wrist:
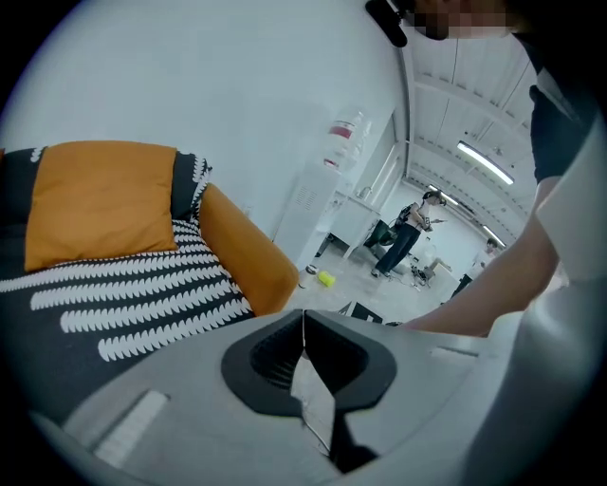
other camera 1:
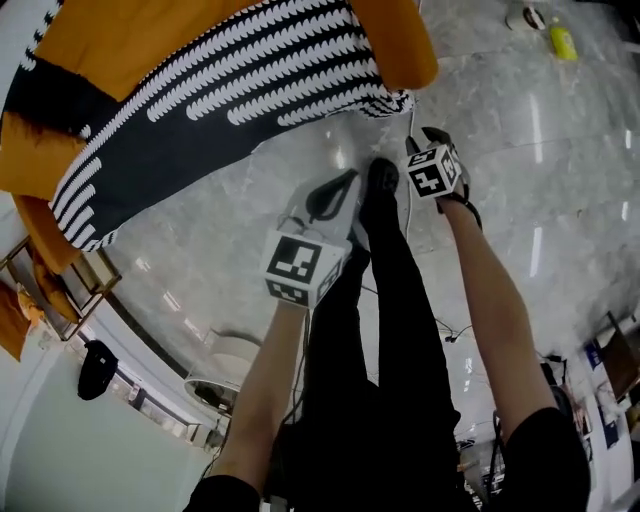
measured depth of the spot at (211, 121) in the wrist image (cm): 47.1
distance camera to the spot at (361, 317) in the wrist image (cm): 18.6
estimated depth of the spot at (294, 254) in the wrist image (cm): 104.6
